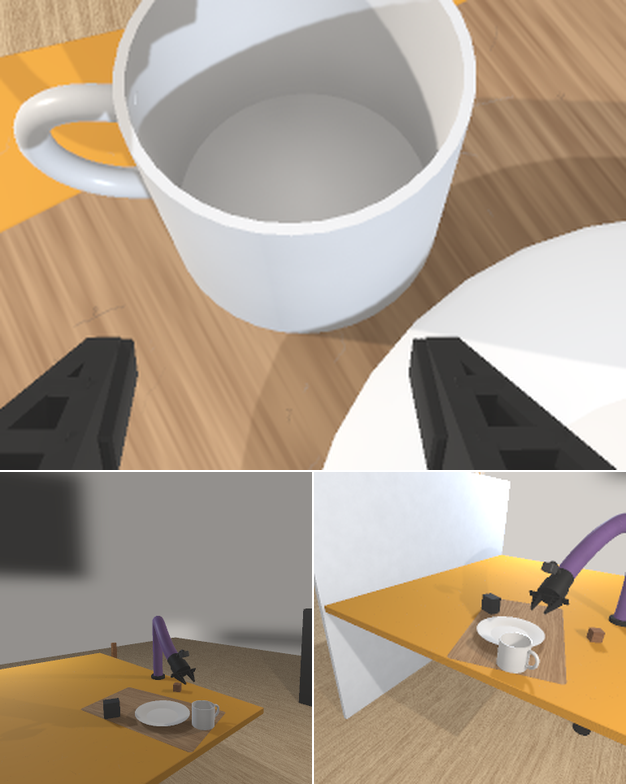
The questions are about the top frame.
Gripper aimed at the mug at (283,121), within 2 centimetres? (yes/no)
No
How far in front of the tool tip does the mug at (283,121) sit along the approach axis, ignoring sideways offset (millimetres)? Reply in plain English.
In the pointing direction, the distance still to close between the jaws and the mug at (283,121) is 177 millimetres.
